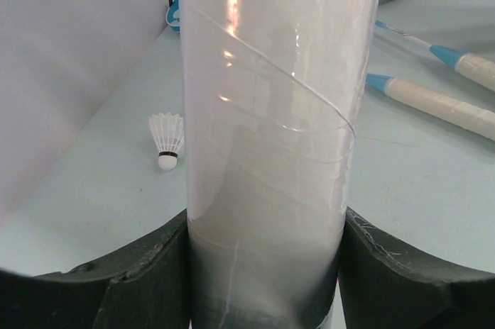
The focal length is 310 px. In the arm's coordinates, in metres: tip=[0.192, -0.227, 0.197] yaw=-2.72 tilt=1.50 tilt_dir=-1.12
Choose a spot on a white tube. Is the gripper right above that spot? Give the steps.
White tube: pixel (275, 53)
Spot straight below the gripper: (269, 207)
Offset right in the picture ≈ 0.031 m
Offset up in the picture ≈ -0.005 m (measured in the arm's xy plane; from this camera angle, the point appears above the landing spot)
Picture right, in the arm's axes = (cos(yaw), sin(yaw)) = (cos(-2.72), sin(-2.72)) = (-0.912, -0.409)
Picture up, in the arm's axes = (-sin(yaw), cos(yaw)) = (0.409, -0.912)
Move = offset right × picture right + offset up × picture up = 0.031 × (-0.912, -0.409) + (-0.005) × (0.409, -0.912) = (-0.030, -0.008) m
New position = tip + move = (0.192, -0.227) + (-0.030, -0.008) = (0.162, -0.235) m
Length of the move = √((-0.030)² + (-0.008)²) = 0.031 m
Lined up (within 0.02 m)? 0.031 ≥ 0.02, so no
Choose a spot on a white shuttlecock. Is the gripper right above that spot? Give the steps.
White shuttlecock: pixel (167, 132)
Spot straight below the gripper: (269, 207)
Offset right in the picture ≈ -0.213 m
Offset up in the picture ≈ 0.232 m
Picture right, in the arm's axes = (cos(yaw), sin(yaw)) = (cos(-2.72), sin(-2.72)) = (-0.912, -0.409)
Picture up, in the arm's axes = (-sin(yaw), cos(yaw)) = (0.409, -0.912)
Move = offset right × picture right + offset up × picture up = -0.213 × (-0.912, -0.409) + 0.232 × (0.409, -0.912) = (0.289, -0.124) m
New position = tip + move = (0.192, -0.227) + (0.289, -0.124) = (0.481, -0.351) m
Length of the move = √(0.289² + (-0.124)²) = 0.314 m
Lined up (within 0.02 m)? 0.314 ≥ 0.02, so no
